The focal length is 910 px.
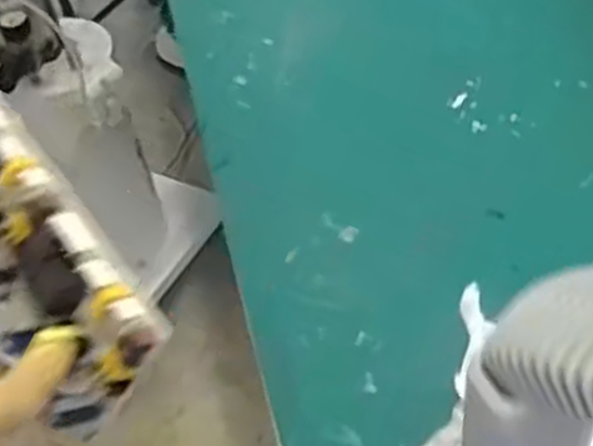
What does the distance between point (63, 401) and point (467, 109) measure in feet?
1.394

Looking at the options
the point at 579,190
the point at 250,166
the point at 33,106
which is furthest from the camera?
the point at 33,106

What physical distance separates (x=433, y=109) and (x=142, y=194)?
34.18 inches

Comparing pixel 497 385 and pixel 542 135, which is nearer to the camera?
pixel 497 385

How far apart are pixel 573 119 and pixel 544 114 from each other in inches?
0.83

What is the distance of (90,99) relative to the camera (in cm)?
127.2

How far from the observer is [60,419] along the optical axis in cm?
37.2

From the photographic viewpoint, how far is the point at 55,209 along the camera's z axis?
0.396m

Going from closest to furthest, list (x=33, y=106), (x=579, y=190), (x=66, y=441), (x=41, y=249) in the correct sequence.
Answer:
(x=41, y=249) < (x=579, y=190) < (x=33, y=106) < (x=66, y=441)

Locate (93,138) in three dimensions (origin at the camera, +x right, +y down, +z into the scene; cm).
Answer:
(-29.9, -12.5, 134.7)

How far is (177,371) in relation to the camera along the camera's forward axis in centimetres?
145.9

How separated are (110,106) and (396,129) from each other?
2.326 ft

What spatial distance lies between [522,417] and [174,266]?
132.9cm

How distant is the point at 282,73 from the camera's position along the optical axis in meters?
0.770

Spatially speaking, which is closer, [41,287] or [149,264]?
[41,287]

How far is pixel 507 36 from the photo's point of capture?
0.736 metres

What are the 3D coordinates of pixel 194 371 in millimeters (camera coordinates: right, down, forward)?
(-162, 235, 1450)

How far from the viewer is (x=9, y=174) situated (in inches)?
15.95

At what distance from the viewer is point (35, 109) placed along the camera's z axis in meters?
1.279

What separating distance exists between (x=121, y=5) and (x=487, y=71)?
1452 mm

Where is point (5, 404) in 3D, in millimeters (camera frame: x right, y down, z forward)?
(-114, 71, 362)

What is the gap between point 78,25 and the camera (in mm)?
1360

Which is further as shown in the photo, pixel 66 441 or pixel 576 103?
pixel 66 441
